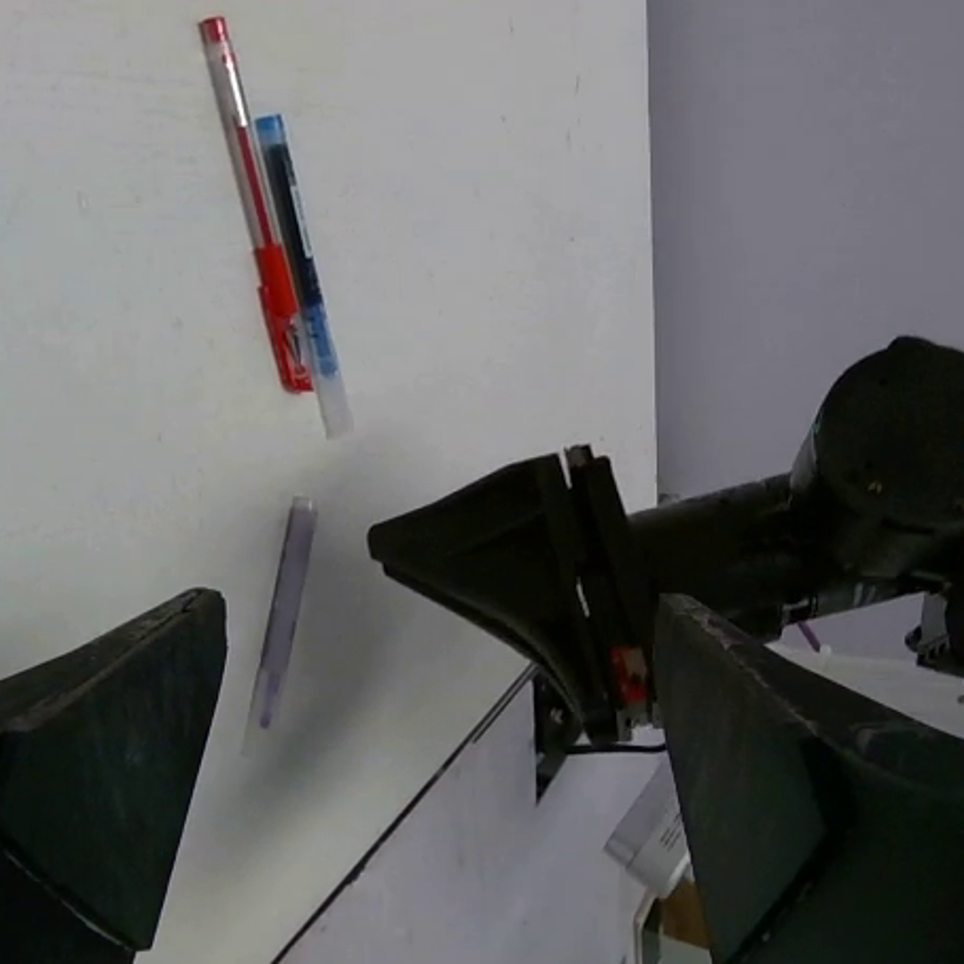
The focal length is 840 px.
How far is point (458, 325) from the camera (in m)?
0.495
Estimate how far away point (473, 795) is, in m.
0.576
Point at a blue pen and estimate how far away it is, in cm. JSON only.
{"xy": [327, 382], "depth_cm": 39.3}
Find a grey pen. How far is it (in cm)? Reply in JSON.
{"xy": [284, 602], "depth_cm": 38.2}
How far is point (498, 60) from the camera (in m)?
0.502
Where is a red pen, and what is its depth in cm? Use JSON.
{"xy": [253, 181], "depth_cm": 33.6}
